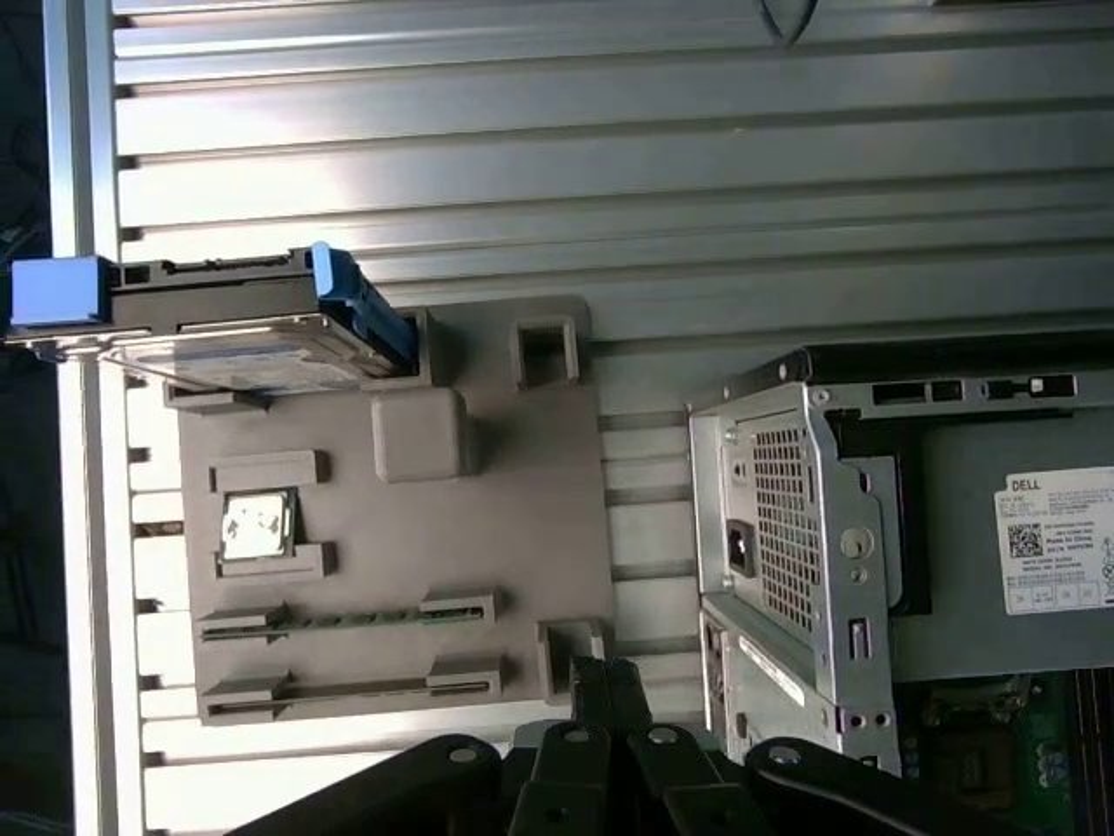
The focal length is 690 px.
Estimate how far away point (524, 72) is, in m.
0.375
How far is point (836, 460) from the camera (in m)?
0.194
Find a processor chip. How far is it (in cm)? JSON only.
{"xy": [256, 526], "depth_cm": 34.5}
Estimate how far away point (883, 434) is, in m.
0.198
